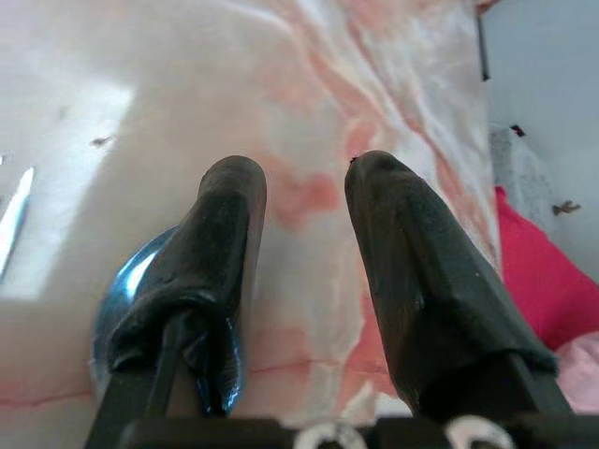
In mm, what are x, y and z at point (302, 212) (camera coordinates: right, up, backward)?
(5, 2, -164)

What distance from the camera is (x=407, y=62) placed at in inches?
10.70

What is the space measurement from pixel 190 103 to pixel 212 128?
0.48 inches

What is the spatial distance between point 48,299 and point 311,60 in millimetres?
164

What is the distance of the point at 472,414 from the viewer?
2.79 inches

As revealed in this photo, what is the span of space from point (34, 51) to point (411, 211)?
0.120 m

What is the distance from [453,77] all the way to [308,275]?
0.257m

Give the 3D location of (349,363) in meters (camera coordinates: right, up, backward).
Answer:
(0.024, -0.061, -0.157)

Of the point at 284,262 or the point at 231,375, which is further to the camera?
the point at 284,262

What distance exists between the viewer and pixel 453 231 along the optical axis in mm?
66

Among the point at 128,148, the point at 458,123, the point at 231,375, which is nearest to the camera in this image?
the point at 231,375

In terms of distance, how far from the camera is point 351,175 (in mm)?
104

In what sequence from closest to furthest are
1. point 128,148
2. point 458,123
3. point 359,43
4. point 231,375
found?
point 231,375 < point 128,148 < point 359,43 < point 458,123

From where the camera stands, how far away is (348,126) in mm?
204

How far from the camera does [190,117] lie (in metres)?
0.142

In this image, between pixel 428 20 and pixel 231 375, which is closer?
pixel 231 375

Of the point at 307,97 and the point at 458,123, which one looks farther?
the point at 458,123

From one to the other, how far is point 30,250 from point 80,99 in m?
0.050

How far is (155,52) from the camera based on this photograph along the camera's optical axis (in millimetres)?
142

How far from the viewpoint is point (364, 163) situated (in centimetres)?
9.6

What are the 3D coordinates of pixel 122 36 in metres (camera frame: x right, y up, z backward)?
(-0.060, 0.065, -0.135)

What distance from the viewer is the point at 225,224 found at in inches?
2.74
